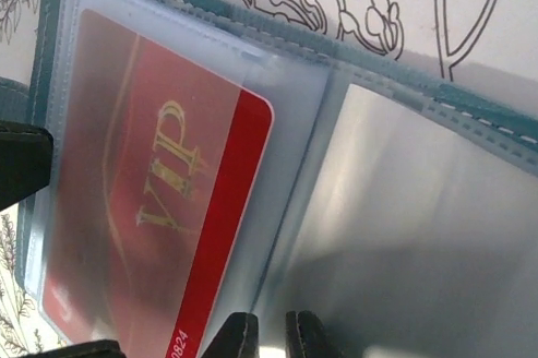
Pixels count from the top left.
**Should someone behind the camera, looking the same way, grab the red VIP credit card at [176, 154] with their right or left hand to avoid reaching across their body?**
left

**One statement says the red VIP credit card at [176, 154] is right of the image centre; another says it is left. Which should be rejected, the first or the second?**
the first

